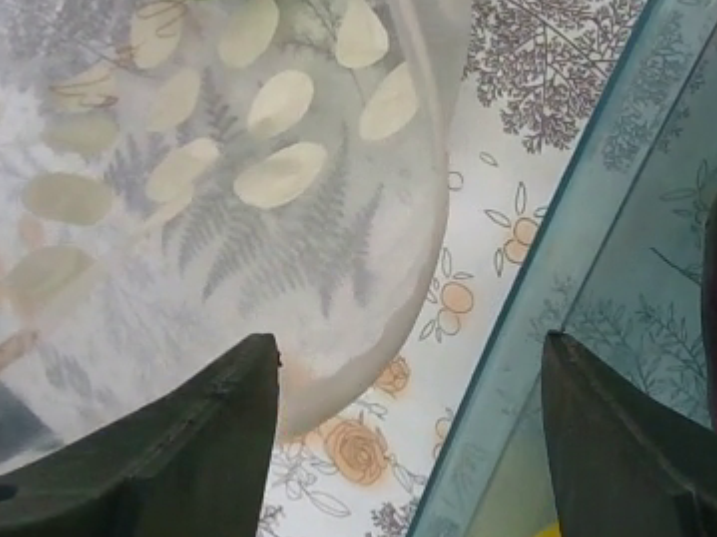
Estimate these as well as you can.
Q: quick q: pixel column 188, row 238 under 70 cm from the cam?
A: Yes.
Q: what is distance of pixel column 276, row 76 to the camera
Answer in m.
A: Approximately 0.304 m.
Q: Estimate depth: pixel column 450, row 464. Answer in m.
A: Approximately 0.293 m.
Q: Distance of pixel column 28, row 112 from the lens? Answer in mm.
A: Approximately 400 mm.
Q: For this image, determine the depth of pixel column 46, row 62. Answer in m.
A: Approximately 0.385 m.
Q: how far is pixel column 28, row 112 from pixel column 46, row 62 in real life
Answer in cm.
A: Approximately 3.0 cm.
